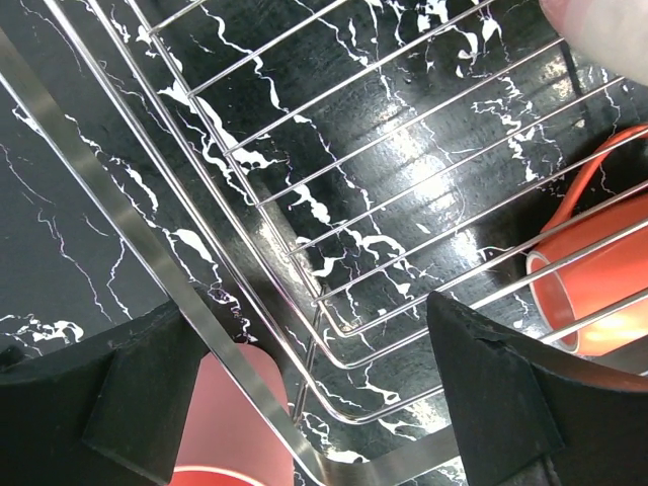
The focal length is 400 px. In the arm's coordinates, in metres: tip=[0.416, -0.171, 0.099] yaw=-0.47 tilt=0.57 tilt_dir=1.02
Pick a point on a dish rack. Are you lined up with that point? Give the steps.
Dish rack: at (417, 458)
Going straight down, the gripper lands at: (314, 236)
Gap right in the image ≈ 0.036 m
Gap up in the image ≈ -0.058 m
Image right, in the arm's axes = (cos(yaw), sin(yaw)) = (cos(-0.47), sin(-0.47)) = (0.892, -0.453)
Image up, in the arm's axes = (-sin(yaw), cos(yaw)) = (0.453, 0.892)
Move = gap right · image right + gap up · image up = 0.036 · (0.892, -0.453) + (-0.058) · (0.453, 0.892) = (0.006, -0.068) m
New position = tip + move = (0.416, -0.171) + (0.006, -0.068) = (0.422, -0.239) m
Distance to move = √(0.006² + (-0.068)²) = 0.068 m
Lined up (within 0.02 m)? 0.068 ≥ 0.02, so no
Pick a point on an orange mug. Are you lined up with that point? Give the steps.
Orange mug: at (613, 272)
Going straight down, the gripper lands at: (314, 236)
Gap right in the image ≈ 0.136 m
Gap up in the image ≈ 0.000 m
Image right, in the arm's axes = (cos(yaw), sin(yaw)) = (cos(-0.47), sin(-0.47)) = (0.892, -0.453)
Image up, in the arm's axes = (-sin(yaw), cos(yaw)) = (0.453, 0.892)
Move = gap right · image right + gap up · image up = 0.136 · (0.892, -0.453) + 0.000 · (0.453, 0.892) = (0.121, -0.062) m
New position = tip + move = (0.416, -0.171) + (0.121, -0.062) = (0.537, -0.233) m
Distance to move = √(0.121² + (-0.062)²) = 0.136 m
Lined up (within 0.02 m)? 0.136 ≥ 0.02, so no
